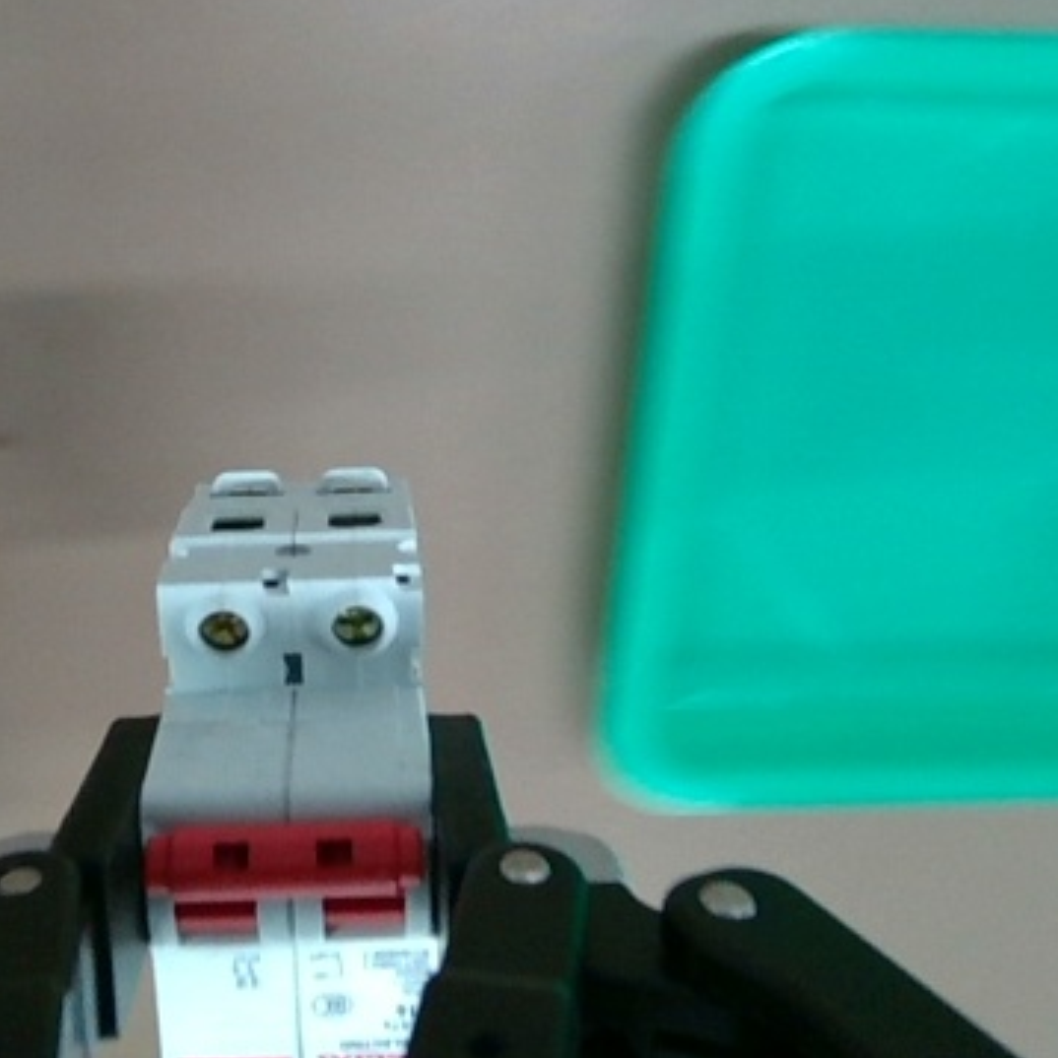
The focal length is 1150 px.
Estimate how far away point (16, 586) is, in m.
0.376
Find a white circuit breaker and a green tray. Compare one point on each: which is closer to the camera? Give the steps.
White circuit breaker: at (288, 834), depth: about 13.2 cm
Green tray: at (964, 509), depth: about 39.0 cm
Compare the depths: 13.2 < 39.0
Closer to the camera: white circuit breaker
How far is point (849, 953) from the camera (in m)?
0.101
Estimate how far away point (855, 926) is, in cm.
46.2
